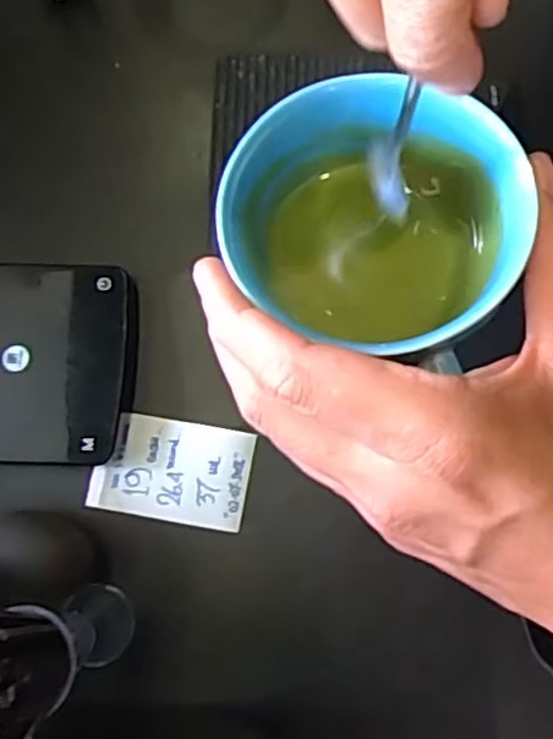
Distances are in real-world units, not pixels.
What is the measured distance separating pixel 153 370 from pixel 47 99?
19.7 cm

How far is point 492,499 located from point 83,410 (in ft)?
0.959

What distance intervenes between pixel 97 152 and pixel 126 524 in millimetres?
237

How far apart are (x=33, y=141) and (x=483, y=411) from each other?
0.397 m

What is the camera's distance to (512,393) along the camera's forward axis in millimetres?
197

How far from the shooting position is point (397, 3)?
5.42 inches

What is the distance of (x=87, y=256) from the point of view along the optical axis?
1.537 feet

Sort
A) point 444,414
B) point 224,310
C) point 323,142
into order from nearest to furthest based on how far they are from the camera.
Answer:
point 444,414 → point 224,310 → point 323,142

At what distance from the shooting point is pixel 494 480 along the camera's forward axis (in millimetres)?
191

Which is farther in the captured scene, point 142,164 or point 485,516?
point 142,164

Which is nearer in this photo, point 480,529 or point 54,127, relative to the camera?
point 480,529

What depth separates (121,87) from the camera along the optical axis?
1.597 feet

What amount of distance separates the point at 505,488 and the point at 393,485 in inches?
1.16

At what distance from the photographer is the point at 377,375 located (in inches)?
7.63

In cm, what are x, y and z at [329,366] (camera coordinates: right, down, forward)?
(1.4, -0.1, 19.6)

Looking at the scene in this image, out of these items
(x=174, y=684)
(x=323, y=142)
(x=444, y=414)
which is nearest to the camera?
(x=444, y=414)

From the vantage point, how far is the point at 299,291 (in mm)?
264

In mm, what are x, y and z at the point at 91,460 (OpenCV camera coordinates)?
(-103, 50, 428)

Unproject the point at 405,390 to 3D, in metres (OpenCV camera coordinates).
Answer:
(0.034, 0.005, 0.191)

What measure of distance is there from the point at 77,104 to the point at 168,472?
0.248 meters

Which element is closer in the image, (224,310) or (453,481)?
(453,481)

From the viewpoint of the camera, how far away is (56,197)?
47.8cm

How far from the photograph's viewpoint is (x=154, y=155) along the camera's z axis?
1.578 ft
